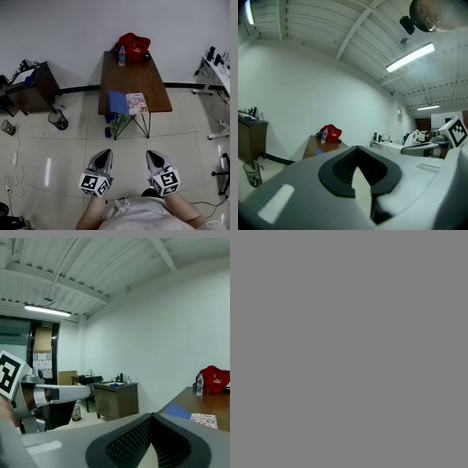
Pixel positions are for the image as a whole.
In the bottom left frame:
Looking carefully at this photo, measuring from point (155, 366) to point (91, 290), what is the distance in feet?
7.699

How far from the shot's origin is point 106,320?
2764 millimetres

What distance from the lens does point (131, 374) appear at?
6.255 ft

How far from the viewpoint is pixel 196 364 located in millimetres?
1014

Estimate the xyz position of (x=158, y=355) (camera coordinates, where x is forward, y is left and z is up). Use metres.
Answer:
(1.477, -0.654, -0.033)

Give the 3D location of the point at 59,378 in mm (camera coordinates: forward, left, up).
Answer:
(3329, 1800, -749)

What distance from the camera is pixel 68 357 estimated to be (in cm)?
369.2

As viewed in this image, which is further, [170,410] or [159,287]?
[159,287]

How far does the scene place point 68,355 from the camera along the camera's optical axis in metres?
3.700

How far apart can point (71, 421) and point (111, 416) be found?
977 millimetres

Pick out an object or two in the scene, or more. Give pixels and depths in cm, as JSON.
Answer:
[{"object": "notebook", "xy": [202, 419], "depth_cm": 33.3}]

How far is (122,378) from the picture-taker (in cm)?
208.2

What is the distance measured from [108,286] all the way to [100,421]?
2.939 meters

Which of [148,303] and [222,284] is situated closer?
[222,284]

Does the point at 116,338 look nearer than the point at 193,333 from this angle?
No

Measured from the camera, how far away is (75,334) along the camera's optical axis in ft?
12.971

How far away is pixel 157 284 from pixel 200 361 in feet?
5.063

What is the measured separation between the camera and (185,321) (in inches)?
46.41
